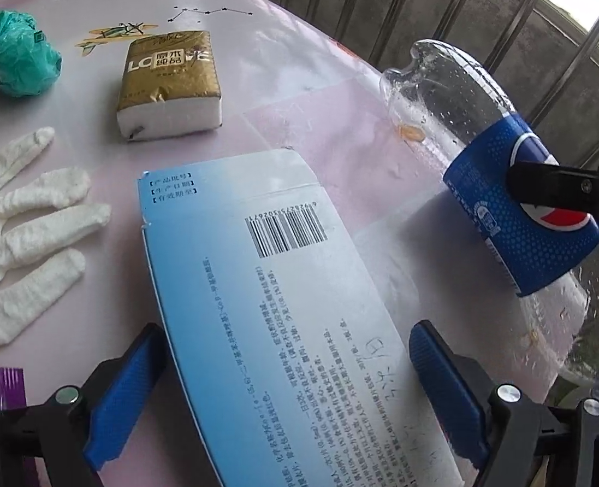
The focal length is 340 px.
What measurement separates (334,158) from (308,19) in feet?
3.475

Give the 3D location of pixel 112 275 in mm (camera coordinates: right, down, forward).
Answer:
(-78, 13, 124)

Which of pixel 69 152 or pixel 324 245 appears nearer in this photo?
pixel 324 245

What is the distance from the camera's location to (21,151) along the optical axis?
130 millimetres

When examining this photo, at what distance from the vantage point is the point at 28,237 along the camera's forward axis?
11.0 cm

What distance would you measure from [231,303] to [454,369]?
7.0 cm

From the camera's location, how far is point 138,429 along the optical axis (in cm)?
9.8

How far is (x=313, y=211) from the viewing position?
125 mm

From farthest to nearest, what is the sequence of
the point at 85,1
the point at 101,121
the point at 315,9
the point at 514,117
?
the point at 315,9 → the point at 85,1 → the point at 101,121 → the point at 514,117

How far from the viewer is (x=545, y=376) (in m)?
0.142

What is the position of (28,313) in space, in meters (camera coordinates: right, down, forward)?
(-0.111, 0.029, 0.102)

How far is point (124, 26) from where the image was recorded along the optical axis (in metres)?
0.217

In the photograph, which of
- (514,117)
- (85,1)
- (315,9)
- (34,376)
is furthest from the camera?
(315,9)

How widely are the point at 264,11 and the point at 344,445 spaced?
12.98 inches

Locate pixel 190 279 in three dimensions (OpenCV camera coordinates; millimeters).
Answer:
(-35, 11, 102)

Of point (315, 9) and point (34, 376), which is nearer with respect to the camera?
point (34, 376)

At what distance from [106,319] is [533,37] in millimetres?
910

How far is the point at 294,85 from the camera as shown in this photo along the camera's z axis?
0.206 meters

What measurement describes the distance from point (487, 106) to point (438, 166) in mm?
56

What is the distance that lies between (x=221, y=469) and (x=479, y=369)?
0.079 metres

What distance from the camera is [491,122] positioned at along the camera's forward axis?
0.458 ft

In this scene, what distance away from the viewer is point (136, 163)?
15.2 cm
